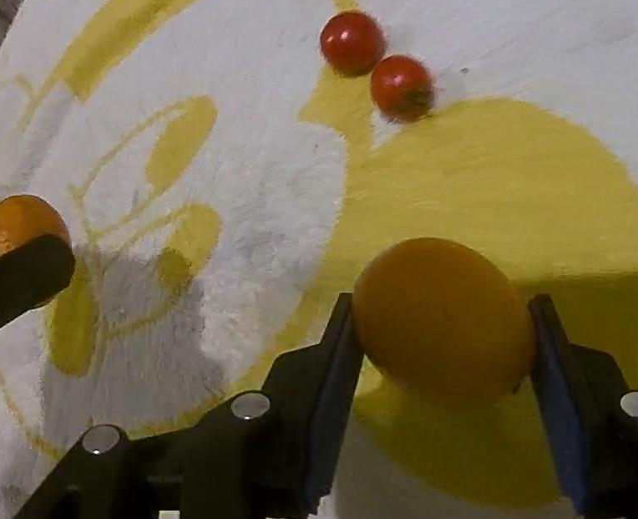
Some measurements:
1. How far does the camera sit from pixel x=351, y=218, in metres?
0.213
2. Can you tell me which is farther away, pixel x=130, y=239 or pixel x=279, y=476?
pixel x=130, y=239
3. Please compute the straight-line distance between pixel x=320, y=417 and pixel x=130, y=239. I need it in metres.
0.217
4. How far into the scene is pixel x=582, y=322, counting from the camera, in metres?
0.159
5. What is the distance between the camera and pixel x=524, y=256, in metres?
0.174
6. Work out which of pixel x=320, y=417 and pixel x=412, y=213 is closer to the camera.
pixel x=320, y=417
